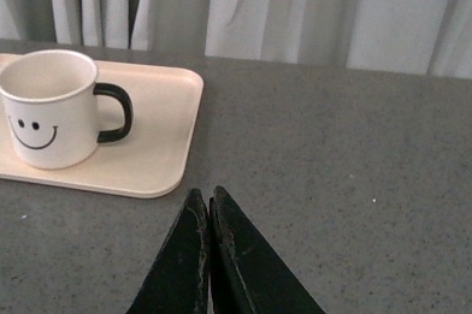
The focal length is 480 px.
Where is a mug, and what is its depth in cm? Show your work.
Location: (54, 125)
Edges: (7, 121), (122, 89)
Span in pixels = sqrt((122 - 7)**2 + (121 - 89)**2) = 119 px
True span ~ 10.8 cm
Distance = focal length * true span / span in pixels = 480 * 10.8 / 119 = 43.6 cm
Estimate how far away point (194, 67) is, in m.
0.643
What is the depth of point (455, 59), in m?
0.596
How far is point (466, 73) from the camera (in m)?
0.605
